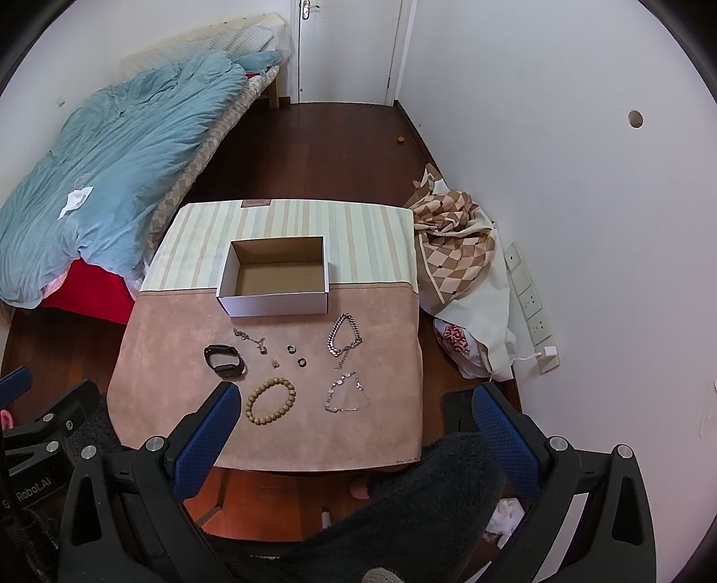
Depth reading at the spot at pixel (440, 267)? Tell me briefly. It's about 0.897 m away.
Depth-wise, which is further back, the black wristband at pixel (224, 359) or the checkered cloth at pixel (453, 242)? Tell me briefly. The checkered cloth.
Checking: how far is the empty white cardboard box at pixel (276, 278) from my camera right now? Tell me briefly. 0.504 m from the camera.
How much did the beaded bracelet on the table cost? Can't tell from the photo.
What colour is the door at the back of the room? The door is white.
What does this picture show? It shows a bedroom with a small table holding an open box and several pieces of jewellery, a bed in the background, and gripper jaws at the bottom edge.
